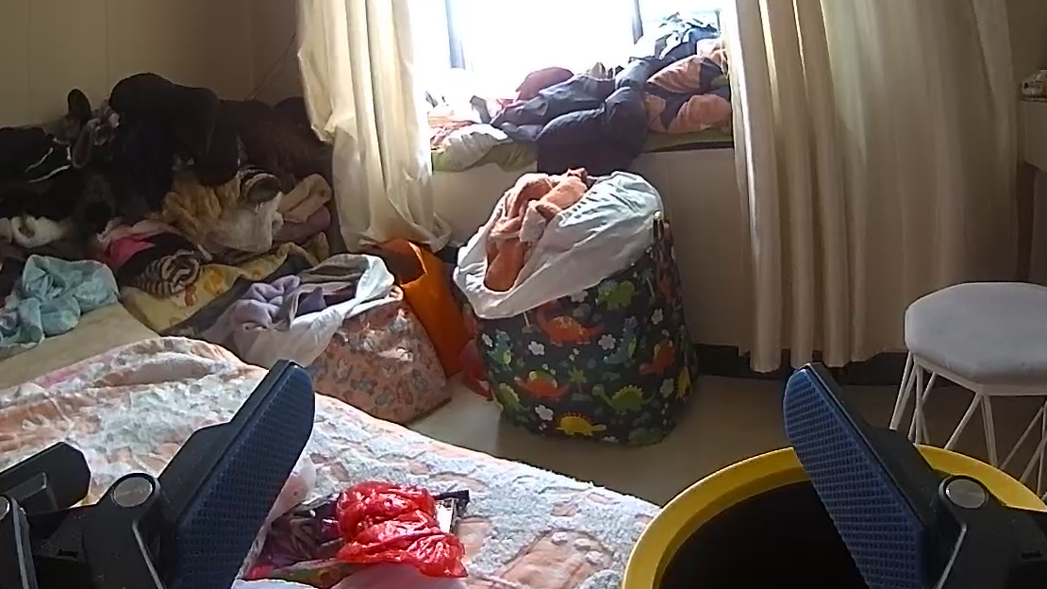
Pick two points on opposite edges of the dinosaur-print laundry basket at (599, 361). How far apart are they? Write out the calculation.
Physical span ~ 50.9 cm
Edge pixels: (506, 416), (683, 315)
Span in pixels = sqrt((683 - 506)**2 + (416 - 315)**2) = 204 px
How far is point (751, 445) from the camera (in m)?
1.19
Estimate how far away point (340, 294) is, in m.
1.50
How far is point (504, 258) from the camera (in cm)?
130.4
